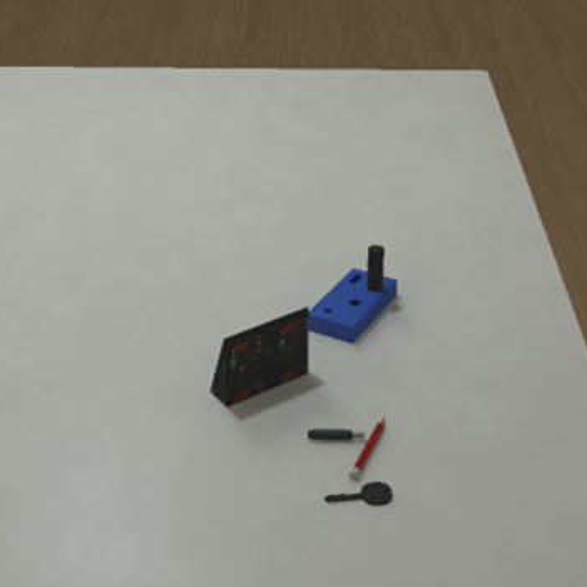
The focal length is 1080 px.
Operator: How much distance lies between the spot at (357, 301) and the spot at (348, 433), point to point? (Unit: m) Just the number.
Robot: 0.212
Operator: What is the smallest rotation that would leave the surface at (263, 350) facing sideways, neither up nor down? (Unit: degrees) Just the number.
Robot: 0
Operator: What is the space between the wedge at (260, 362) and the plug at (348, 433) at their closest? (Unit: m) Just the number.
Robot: 0.079
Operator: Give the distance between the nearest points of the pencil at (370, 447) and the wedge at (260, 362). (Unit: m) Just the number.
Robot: 0.104
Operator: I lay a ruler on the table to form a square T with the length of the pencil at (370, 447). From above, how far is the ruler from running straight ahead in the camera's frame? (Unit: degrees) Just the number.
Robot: 68
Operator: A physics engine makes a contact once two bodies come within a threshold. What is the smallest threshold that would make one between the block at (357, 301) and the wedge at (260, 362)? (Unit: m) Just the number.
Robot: 0.054
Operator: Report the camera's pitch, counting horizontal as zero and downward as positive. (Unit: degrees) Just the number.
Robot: 31
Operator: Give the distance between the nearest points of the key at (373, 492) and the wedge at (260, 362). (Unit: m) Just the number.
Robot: 0.156
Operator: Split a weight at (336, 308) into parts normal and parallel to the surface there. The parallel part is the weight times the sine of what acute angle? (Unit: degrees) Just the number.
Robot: 1
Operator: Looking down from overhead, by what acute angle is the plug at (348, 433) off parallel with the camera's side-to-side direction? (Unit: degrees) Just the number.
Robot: 3
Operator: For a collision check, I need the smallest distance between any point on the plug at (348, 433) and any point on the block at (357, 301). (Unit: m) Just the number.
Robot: 0.150
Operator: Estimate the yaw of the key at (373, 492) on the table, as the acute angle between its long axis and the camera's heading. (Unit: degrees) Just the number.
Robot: 83
